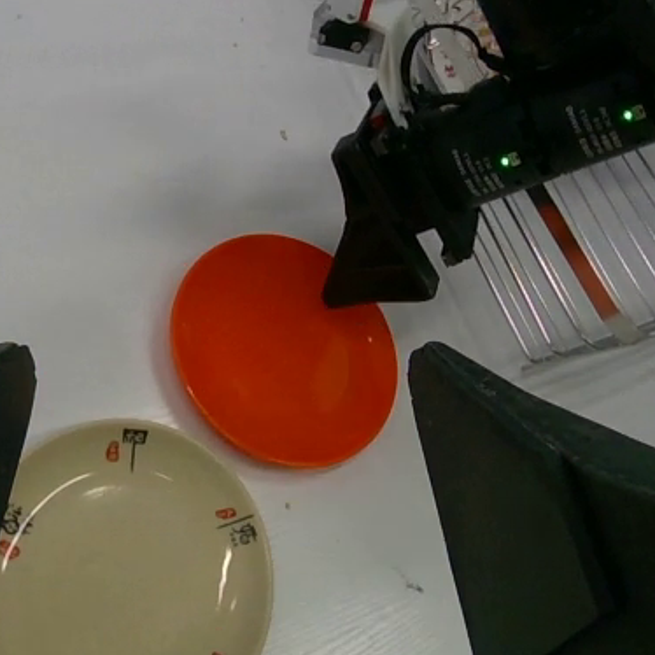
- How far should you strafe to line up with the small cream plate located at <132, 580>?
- 5.1 cm to the left
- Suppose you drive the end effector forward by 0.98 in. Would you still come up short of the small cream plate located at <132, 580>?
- no
